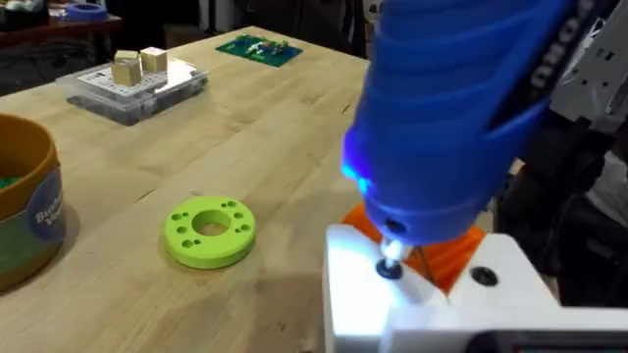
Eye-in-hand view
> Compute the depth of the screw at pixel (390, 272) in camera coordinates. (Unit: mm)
Depth: 103 mm.
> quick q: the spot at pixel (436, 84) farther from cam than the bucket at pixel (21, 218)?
No.
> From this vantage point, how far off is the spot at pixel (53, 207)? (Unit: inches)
About 11.5 in.
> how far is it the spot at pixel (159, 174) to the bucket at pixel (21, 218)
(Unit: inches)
About 6.8 in apart.
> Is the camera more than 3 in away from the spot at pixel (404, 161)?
Yes.
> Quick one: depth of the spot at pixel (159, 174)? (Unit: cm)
I'd say 43.0 cm.
